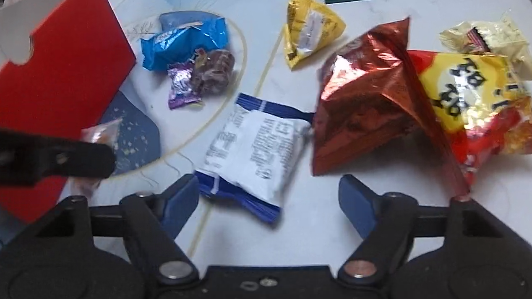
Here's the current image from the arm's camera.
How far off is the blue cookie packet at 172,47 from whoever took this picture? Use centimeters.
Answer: 27.2cm
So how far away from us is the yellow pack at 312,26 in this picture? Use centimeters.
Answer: 25.1cm
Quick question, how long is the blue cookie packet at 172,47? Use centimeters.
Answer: 8.4cm
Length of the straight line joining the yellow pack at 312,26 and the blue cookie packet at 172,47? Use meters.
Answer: 0.126m
